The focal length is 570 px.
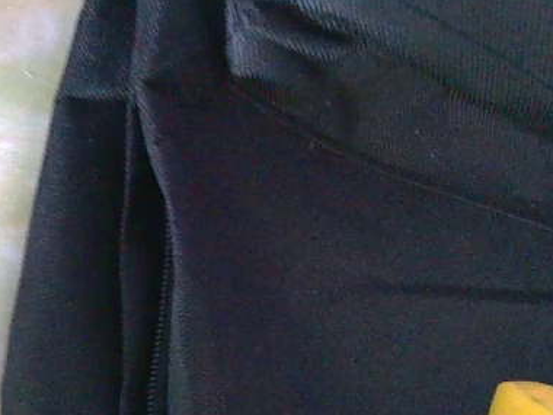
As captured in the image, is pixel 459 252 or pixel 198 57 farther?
pixel 459 252

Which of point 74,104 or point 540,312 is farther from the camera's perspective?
point 540,312

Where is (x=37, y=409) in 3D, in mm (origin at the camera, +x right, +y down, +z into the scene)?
(-72, 61, 165)

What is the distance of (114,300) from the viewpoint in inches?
6.75

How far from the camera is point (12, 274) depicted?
0.561ft

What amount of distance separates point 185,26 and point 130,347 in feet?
0.316

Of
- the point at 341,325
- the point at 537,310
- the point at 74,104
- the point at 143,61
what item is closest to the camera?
the point at 143,61

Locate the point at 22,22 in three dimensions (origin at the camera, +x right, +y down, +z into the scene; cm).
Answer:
(-7.8, -5.7, 16.5)

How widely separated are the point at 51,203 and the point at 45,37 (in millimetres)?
53

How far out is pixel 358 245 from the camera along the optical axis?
7.98 inches

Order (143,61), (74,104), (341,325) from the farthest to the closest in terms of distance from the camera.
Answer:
1. (341,325)
2. (74,104)
3. (143,61)

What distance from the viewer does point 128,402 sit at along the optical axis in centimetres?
17.4

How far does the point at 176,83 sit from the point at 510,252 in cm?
15.0

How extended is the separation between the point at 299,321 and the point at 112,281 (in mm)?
64

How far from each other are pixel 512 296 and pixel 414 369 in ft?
0.162

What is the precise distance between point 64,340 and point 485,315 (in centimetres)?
15.5

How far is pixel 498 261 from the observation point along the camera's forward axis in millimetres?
227

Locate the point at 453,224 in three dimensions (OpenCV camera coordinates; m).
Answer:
(0.063, 0.006, 0.217)

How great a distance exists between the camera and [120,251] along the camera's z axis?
16.8 cm

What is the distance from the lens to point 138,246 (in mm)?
169

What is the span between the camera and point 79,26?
163mm

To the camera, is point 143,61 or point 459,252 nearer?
point 143,61

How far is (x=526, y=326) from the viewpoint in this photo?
237mm
